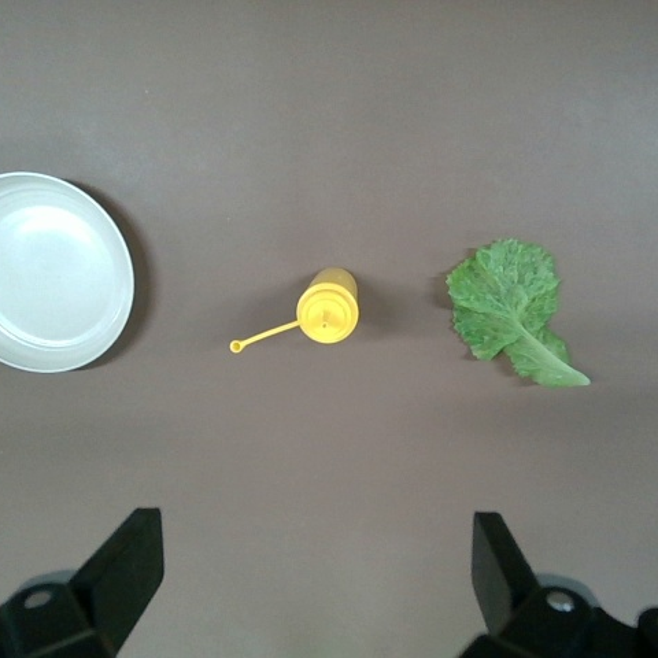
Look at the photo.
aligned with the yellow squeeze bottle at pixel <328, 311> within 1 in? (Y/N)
N

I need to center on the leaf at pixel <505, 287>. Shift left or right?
right

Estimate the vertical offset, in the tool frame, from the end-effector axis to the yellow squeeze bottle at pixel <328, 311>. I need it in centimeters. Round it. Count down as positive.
-5

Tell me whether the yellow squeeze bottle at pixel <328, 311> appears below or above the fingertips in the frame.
above

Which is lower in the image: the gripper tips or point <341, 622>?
point <341, 622>

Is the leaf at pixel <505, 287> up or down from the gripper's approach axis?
up

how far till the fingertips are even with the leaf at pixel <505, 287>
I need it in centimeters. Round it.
37

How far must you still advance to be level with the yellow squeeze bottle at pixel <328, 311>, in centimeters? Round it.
24

